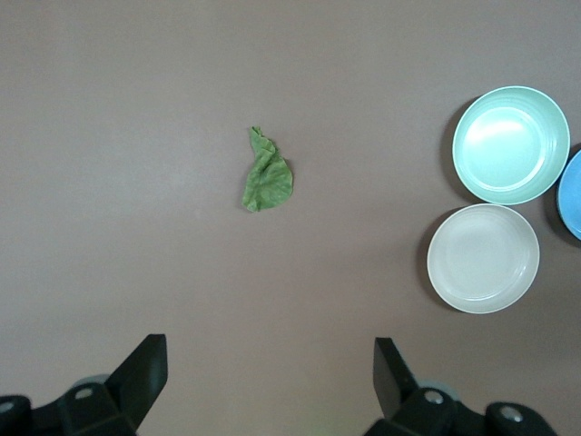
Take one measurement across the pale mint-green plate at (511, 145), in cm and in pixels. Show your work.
True size ≈ 19.6 cm
Edges: (511, 86), (511, 203)
Size in pixels = 203 − 86 = 117 px
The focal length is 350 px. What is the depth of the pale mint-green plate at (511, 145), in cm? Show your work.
Depth = focal length × true size / size in pixels = 350 × 19.6 / 117 = 58.6 cm
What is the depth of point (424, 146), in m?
0.616
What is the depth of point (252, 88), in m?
0.606
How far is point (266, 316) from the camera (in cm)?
65.6
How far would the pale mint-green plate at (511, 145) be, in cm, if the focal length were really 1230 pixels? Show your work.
Depth = focal length × true size / size in pixels = 1230 × 19.6 / 117 = 206.1 cm
